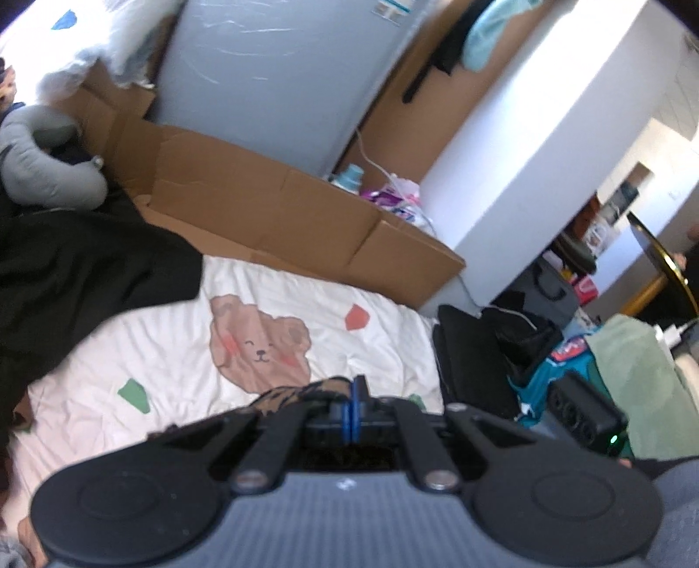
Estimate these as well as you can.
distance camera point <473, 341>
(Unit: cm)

Roughly 78.2 centimetres.

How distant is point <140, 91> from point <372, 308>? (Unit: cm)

Roughly 68.1 centimetres.

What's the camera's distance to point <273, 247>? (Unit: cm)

Roughly 72.2 centimetres.

